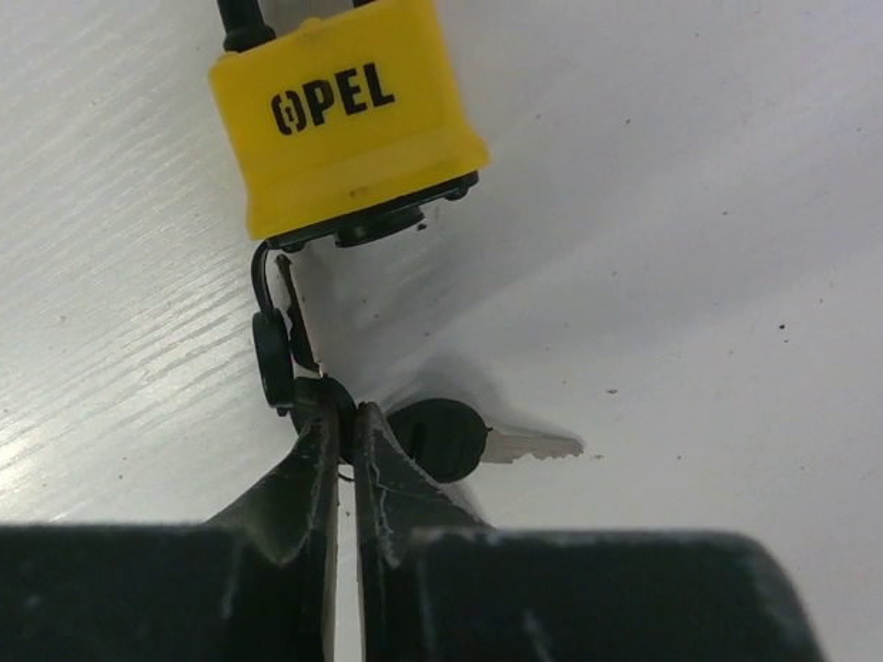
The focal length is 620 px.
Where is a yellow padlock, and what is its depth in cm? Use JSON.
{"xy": [358, 146], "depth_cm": 11.3}
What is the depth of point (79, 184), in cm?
14.0
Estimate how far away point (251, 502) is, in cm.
8.6
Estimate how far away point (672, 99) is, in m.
0.14
